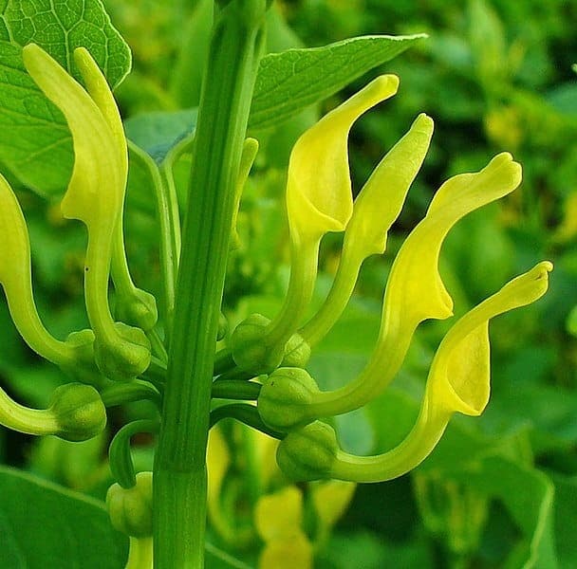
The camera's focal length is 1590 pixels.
[request] Give your best guess for how wide the yellow petal seen at 418,282 is. Tell me briefly.
[reply] Approximately 0.005 metres.
[request] Can u tell how long the yellow petal seen at 418,282 is
Tell me briefly.
[reply] I make the yellow petal seen at 418,282 about 0.024 metres.
[request] Looking at this photo, what's the depth of the yellow petal seen at 418,282? Tell me briefly.
[reply] Depth: 0.125 metres.
